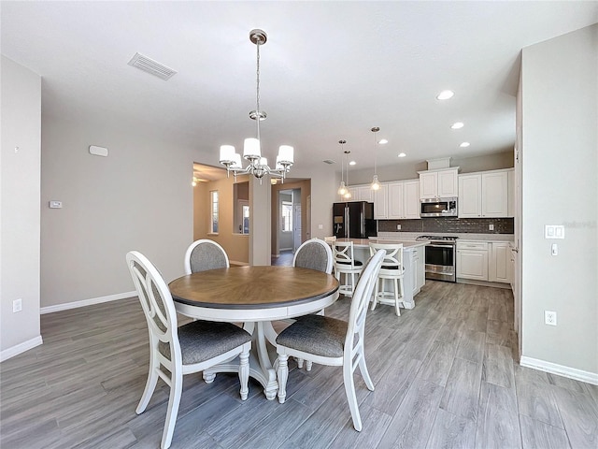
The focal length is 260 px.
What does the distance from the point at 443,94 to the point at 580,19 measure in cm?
111

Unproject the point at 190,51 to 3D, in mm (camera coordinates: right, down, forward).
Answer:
(-908, -1438, 2145)

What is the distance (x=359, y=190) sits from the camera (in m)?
6.60

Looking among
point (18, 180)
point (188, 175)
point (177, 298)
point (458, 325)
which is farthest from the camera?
point (188, 175)

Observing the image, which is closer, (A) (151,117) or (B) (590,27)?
(B) (590,27)

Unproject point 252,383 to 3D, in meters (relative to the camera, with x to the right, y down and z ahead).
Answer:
(-0.34, 1.18, 1.91)

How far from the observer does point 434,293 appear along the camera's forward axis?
4438mm

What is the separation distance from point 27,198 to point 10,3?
1580 mm

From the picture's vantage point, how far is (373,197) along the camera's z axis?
255 inches

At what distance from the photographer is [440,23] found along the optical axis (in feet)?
6.09

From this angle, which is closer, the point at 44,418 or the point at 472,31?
the point at 44,418

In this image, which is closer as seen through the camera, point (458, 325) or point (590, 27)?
point (590, 27)

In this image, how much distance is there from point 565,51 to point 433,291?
361 centimetres

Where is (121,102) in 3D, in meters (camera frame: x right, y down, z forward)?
(-2.11, -1.45, 3.05)

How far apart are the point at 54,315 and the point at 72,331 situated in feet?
2.68

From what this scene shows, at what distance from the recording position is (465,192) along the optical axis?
5.23m

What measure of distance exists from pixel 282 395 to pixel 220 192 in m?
6.72

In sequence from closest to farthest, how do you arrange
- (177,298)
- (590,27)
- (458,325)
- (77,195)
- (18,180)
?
(177,298) < (590,27) < (18,180) < (458,325) < (77,195)

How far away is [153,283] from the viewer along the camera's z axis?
1373 millimetres

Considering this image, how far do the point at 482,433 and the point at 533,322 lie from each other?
119 cm

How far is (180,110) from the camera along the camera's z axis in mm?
3266

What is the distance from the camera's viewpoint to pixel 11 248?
2322mm

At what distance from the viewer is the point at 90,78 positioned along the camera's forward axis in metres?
2.55
